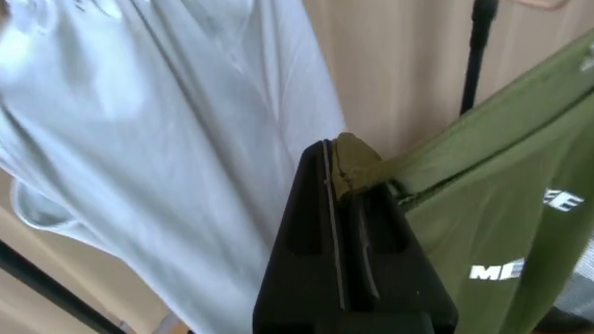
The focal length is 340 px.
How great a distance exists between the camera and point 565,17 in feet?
2.781

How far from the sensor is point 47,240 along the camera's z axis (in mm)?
766

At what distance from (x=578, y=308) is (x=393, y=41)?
70.3 cm

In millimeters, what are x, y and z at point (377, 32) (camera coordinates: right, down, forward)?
(180, -305, 753)

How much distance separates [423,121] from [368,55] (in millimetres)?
293

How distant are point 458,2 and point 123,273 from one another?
3.579ft

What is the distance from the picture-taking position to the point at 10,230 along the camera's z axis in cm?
72.0

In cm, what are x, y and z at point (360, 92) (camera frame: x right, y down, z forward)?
(15.7, -18.7, 83.5)

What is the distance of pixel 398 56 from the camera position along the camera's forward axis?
805 millimetres

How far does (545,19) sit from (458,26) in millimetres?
265

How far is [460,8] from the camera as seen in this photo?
0.770m

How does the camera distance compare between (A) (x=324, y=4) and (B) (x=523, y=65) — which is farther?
(B) (x=523, y=65)

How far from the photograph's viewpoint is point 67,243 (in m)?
0.801

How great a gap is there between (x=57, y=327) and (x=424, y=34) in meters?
1.251

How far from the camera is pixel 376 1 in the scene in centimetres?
70.9

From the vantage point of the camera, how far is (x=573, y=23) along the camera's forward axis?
87.3cm

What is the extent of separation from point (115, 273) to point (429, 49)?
100.8 cm

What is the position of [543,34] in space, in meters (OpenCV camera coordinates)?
(0.661, -0.355, 0.869)

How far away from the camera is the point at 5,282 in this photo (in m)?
0.800
